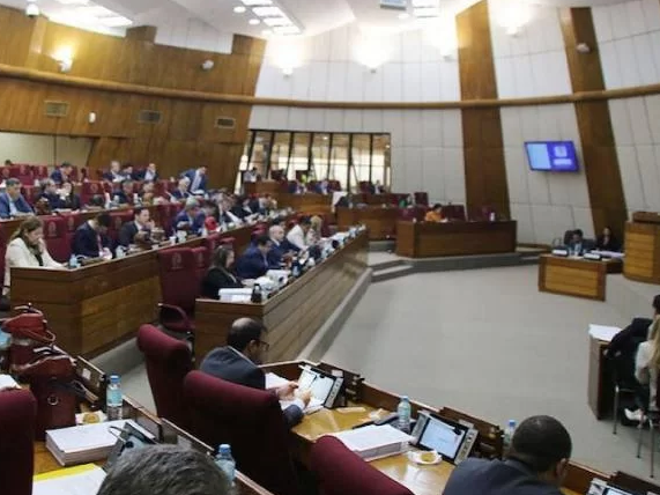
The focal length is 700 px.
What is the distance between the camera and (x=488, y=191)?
16.6 metres

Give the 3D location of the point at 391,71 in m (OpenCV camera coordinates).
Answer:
(1.50, -4.32, 17.23)

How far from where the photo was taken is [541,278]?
11560 millimetres

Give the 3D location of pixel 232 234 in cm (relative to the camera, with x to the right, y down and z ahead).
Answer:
(-137, -19, 978)

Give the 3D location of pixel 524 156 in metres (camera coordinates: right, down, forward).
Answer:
(4.39, -2.05, 15.93)

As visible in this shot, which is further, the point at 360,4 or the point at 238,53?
the point at 238,53

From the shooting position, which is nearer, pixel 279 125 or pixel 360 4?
pixel 360 4

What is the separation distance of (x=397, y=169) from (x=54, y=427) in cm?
1529

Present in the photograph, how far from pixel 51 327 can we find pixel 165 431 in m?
3.03

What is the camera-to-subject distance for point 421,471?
2.81m

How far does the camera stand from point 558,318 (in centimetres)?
931

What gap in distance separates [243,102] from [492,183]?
6289 millimetres

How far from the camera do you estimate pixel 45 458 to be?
256 cm

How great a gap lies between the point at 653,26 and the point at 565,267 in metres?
4.68

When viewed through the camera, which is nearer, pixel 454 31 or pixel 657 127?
pixel 657 127

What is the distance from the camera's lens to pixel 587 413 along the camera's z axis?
5601 mm

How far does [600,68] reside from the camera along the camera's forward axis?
13.8 meters

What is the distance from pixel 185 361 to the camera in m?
3.35

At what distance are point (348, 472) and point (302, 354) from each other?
14.2ft

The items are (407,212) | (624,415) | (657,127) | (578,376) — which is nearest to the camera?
(624,415)

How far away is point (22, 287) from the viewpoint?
5.22 m

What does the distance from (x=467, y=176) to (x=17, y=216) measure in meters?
11.3

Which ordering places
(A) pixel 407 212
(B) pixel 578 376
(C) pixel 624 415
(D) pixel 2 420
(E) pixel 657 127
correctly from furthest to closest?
1. (A) pixel 407 212
2. (E) pixel 657 127
3. (B) pixel 578 376
4. (C) pixel 624 415
5. (D) pixel 2 420
